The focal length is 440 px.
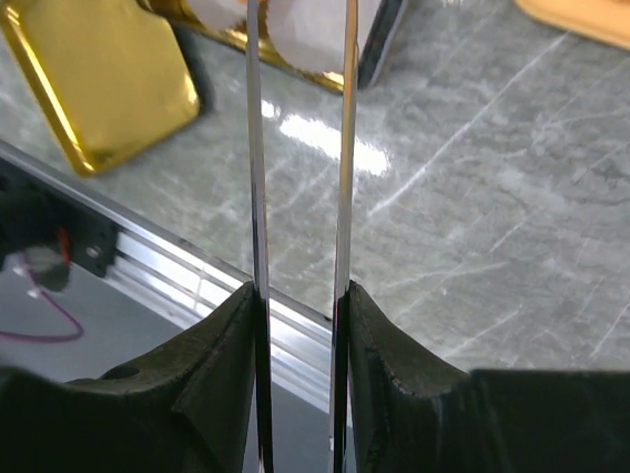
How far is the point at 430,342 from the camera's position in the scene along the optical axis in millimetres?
358

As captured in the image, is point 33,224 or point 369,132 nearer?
point 369,132

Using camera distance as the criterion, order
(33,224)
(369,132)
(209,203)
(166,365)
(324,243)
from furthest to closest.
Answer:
(33,224)
(209,203)
(324,243)
(369,132)
(166,365)

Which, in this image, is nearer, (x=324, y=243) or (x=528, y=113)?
(x=528, y=113)

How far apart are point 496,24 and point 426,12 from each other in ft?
0.146

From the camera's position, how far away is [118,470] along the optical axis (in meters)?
0.045

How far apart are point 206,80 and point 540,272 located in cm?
29.6

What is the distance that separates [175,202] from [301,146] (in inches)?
5.61

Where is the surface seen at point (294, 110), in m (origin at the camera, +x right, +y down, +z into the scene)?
(-0.016, -0.097, 0.336)

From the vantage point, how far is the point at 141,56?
1.217ft

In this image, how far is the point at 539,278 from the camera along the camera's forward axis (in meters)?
0.309

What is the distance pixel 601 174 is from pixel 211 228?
12.18 inches

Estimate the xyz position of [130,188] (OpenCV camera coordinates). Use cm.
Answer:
(-18.1, -4.7, 42.6)

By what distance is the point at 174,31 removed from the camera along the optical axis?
35.3cm

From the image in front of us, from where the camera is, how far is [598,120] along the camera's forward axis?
0.265 metres

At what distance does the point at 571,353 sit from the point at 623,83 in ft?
0.618

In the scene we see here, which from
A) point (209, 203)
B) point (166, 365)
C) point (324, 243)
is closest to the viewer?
point (166, 365)

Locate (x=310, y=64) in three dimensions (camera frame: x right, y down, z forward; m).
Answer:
(-0.004, -0.125, 0.318)

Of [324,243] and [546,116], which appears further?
[324,243]

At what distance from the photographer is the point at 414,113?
304 mm

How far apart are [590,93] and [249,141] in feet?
0.794

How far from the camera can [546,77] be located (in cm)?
26.8

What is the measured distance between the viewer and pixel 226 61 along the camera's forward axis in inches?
13.53
